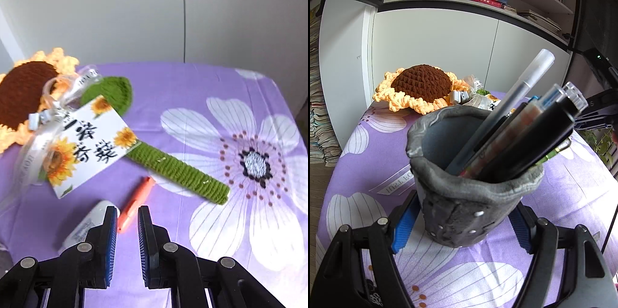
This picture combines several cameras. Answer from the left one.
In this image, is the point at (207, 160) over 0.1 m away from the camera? Yes
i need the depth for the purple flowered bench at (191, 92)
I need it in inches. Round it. 11 in
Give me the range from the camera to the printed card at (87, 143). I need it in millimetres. 201 mm
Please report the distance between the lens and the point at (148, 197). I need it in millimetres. 197 mm
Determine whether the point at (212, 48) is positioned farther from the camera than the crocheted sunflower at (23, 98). Yes
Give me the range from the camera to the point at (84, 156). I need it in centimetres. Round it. 20 cm
